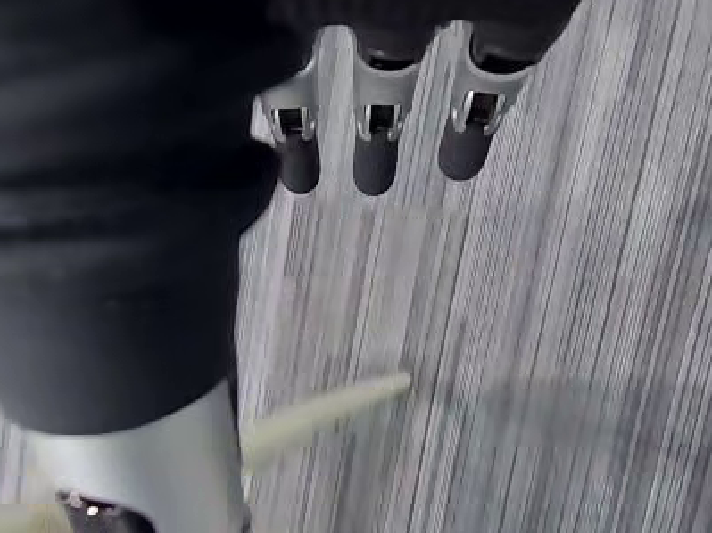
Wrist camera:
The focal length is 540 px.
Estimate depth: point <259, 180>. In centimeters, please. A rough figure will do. I'd say 6 centimeters.
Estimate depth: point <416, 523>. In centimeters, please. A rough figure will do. I'd say 71 centimeters.
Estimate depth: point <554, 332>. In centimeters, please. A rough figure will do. I'd say 60 centimeters.
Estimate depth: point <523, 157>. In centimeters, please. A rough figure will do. I'd say 64 centimeters.
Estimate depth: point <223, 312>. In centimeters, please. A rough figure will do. I'd say 6 centimeters.
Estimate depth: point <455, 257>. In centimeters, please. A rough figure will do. I'd say 69 centimeters.
